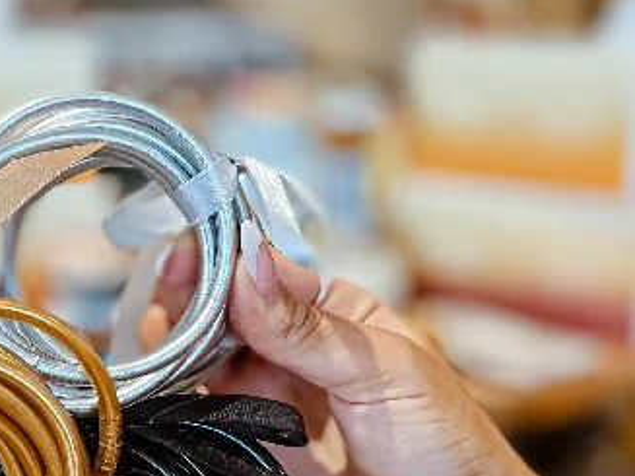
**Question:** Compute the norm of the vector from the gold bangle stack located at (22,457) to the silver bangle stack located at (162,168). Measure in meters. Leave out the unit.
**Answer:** 0.072

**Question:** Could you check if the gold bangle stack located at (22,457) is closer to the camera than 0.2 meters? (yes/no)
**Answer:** No

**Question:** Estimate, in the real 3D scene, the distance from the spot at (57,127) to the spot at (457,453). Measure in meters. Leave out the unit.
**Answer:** 0.127

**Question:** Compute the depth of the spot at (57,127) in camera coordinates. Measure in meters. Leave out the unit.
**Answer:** 0.460

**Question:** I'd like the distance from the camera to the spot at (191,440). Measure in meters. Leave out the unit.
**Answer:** 0.473

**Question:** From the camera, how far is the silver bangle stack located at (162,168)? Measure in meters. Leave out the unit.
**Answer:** 0.459

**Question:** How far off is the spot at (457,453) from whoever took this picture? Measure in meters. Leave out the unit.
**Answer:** 0.497

